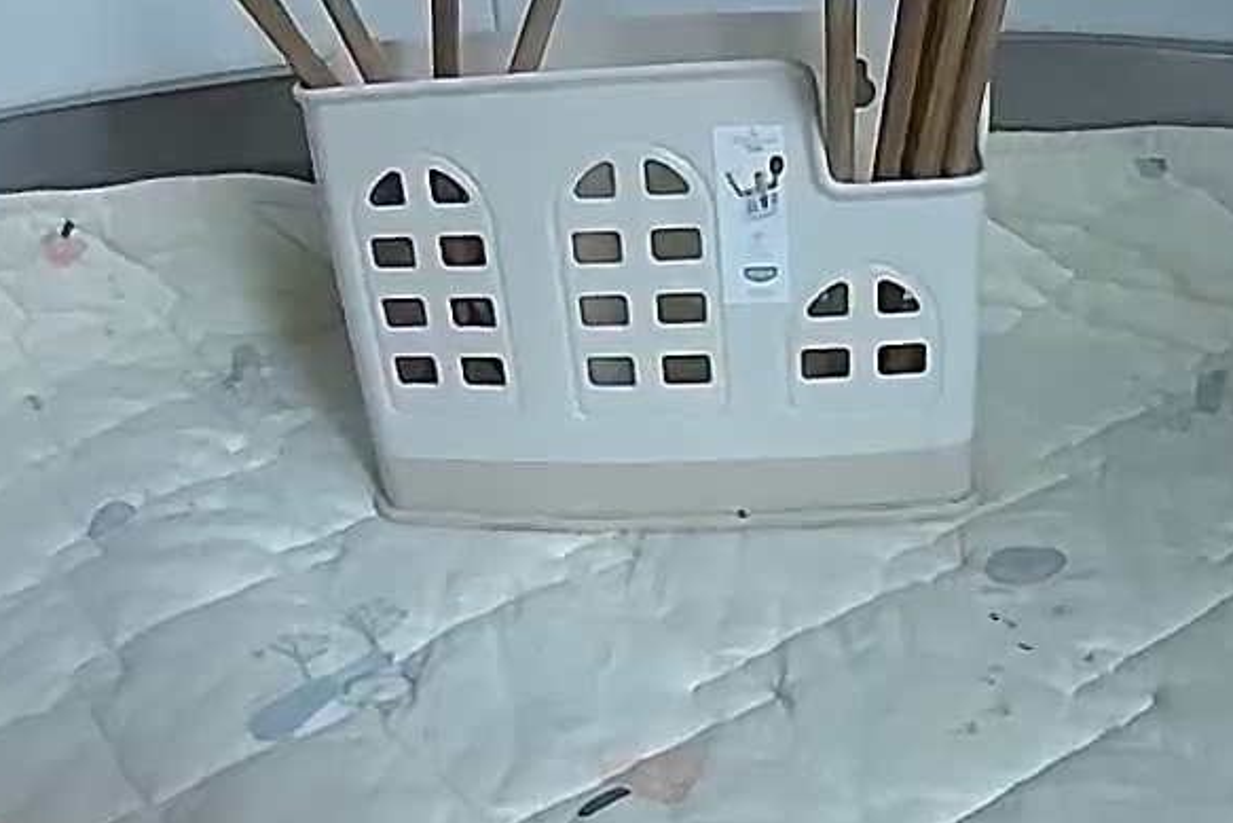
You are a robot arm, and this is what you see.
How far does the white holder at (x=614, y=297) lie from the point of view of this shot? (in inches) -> That's 14.1 in.
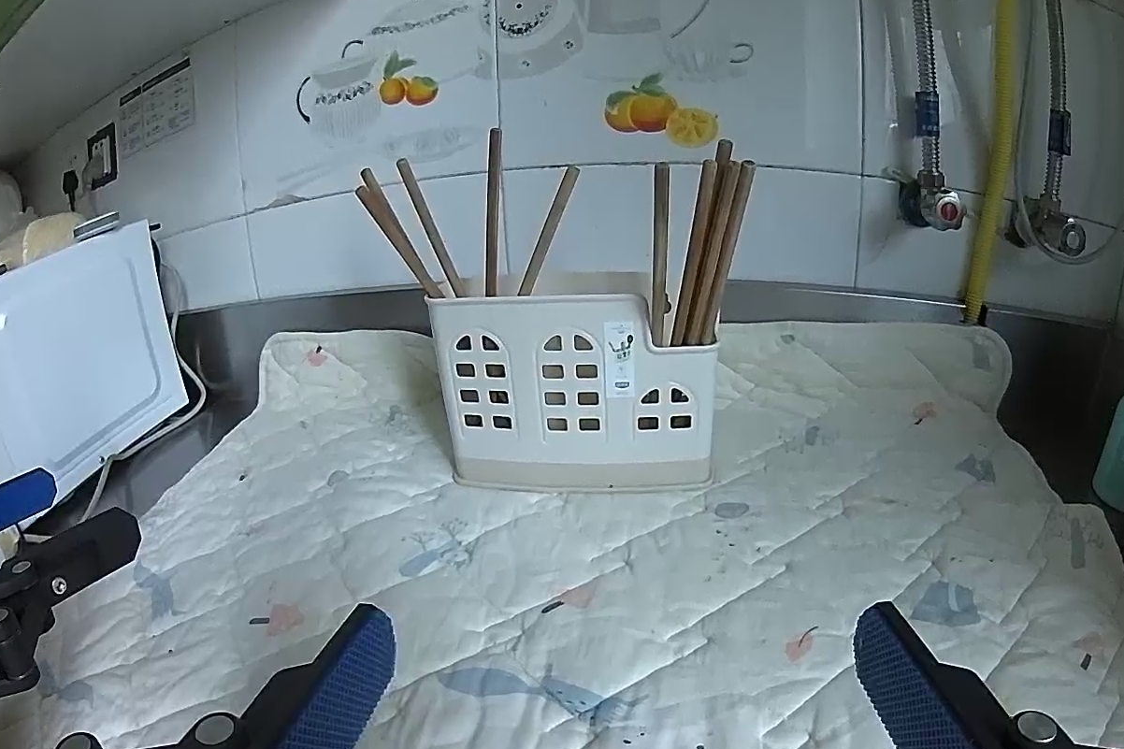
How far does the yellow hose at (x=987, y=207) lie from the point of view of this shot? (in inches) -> That's 16.5 in.
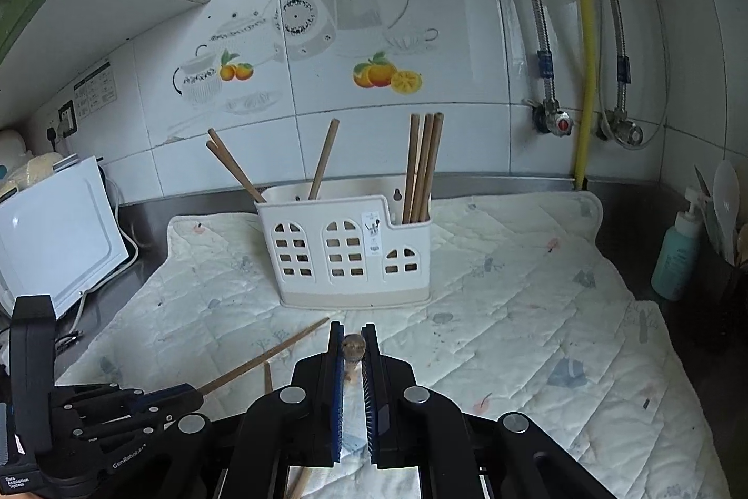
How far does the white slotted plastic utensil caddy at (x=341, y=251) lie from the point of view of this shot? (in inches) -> That's 14.1 in.
